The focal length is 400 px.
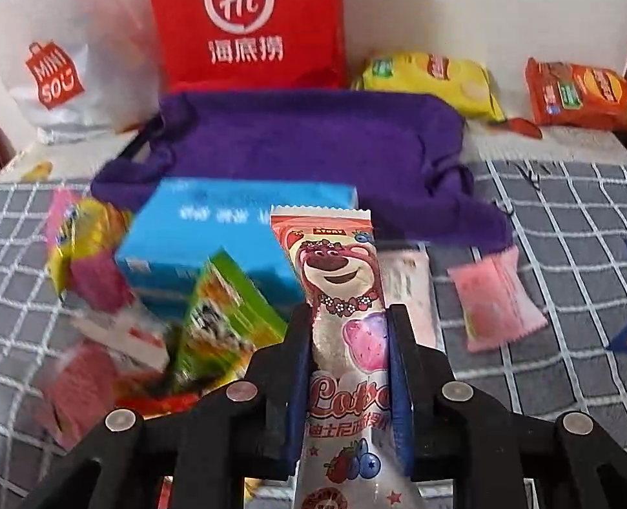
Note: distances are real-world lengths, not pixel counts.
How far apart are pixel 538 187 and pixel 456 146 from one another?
3.67 inches

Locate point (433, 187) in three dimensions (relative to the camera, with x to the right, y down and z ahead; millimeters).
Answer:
(99, -55, 314)

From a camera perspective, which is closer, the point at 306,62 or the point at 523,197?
the point at 523,197

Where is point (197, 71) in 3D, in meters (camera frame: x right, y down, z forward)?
(-0.150, -0.224, 0.448)

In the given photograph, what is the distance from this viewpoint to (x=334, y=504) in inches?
3.33

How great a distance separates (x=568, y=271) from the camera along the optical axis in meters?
0.264

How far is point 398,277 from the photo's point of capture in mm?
261

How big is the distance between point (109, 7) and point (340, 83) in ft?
1.055

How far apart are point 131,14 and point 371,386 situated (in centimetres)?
54.8

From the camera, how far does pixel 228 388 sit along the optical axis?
8.2 cm

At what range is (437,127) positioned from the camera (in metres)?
0.373

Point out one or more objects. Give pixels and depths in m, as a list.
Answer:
- pink bear-printed candy wrapper (352,356): 0.105 m

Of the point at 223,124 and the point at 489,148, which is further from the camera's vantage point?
the point at 223,124

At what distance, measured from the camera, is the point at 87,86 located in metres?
0.420

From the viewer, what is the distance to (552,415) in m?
0.194

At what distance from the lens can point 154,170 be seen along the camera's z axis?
38.5cm

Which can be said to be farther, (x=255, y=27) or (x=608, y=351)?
(x=255, y=27)

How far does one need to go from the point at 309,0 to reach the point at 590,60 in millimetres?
434
